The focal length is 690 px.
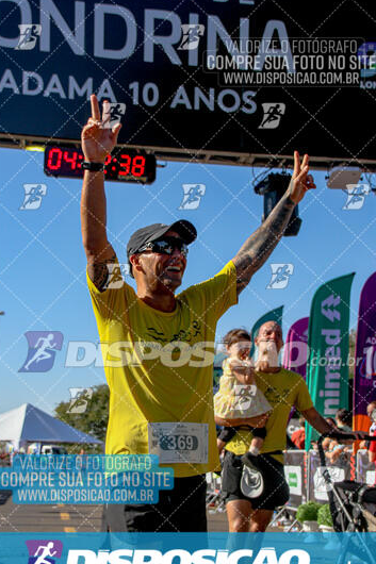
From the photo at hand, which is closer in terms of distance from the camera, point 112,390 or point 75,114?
point 112,390

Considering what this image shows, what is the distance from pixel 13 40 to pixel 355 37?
4.09 meters

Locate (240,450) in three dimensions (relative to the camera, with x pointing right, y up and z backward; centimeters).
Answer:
(39, -125, -507)

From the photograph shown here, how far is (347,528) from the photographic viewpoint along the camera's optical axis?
12.2 ft

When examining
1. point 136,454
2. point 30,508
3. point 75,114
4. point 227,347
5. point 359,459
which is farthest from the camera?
point 30,508

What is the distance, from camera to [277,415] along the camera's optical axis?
16.9 feet

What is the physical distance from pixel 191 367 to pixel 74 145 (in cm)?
568

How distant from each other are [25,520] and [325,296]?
6839mm

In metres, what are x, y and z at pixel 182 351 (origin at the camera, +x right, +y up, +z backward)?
(-0.02, -0.30, -2.98)

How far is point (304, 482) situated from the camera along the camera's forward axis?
35.8 ft

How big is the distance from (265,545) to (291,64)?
18.5ft

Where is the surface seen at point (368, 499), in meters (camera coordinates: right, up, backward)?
(0.95, -1.15, -3.59)

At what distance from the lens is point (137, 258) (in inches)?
125

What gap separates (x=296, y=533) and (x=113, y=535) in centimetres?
718

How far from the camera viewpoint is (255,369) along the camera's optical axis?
535 centimetres

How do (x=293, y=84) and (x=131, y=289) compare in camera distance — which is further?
(x=293, y=84)

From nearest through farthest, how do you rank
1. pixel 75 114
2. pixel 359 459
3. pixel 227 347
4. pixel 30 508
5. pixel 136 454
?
pixel 136 454 → pixel 227 347 → pixel 75 114 → pixel 359 459 → pixel 30 508

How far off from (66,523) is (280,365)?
709 centimetres

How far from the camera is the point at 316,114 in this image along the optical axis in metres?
8.39

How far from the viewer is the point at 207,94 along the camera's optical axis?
8.20 metres

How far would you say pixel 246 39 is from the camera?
27.0ft

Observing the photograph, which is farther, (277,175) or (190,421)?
(277,175)

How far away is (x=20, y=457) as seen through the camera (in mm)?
19329
